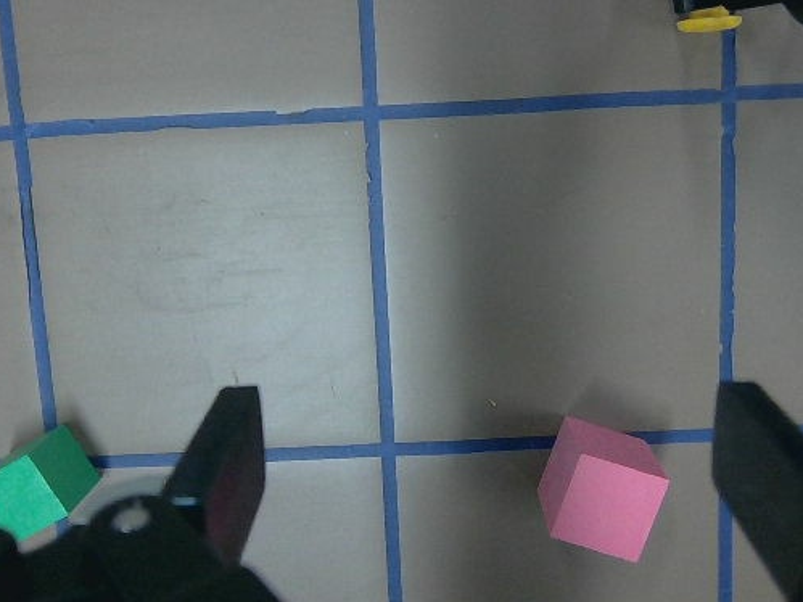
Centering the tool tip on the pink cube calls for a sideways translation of 9 cm to the right.
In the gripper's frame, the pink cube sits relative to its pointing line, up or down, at 19 cm down.
